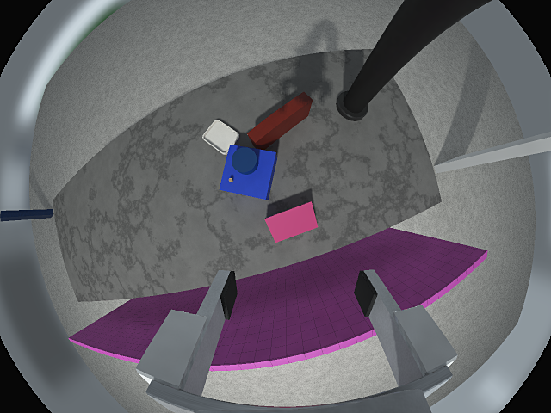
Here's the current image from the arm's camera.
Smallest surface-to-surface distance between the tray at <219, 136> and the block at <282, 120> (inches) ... 1.6
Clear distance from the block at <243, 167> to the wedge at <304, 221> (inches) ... 1.5
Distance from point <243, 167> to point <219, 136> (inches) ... 6.6
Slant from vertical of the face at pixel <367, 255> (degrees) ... 0
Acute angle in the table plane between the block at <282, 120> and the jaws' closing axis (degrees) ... 41
